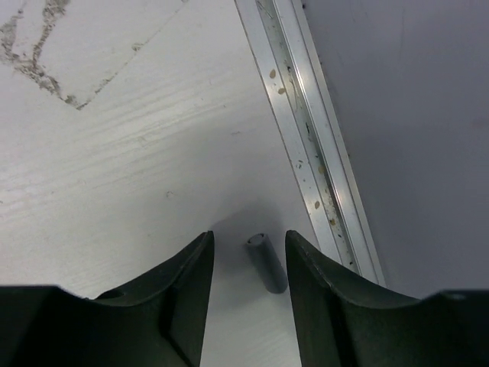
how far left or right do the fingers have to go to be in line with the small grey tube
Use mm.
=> right: 7 mm
